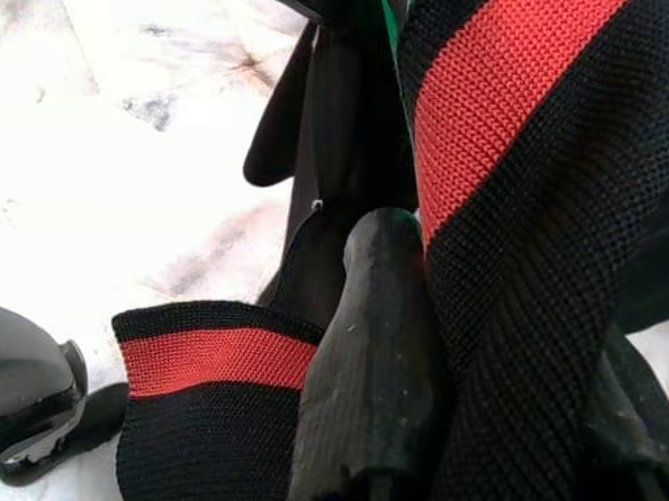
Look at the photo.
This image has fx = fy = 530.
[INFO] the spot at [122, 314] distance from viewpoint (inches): 4
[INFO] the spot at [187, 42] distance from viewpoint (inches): 43
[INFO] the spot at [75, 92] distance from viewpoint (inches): 39
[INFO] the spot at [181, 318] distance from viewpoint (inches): 4
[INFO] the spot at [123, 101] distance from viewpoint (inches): 40
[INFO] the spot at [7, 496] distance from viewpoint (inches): 29
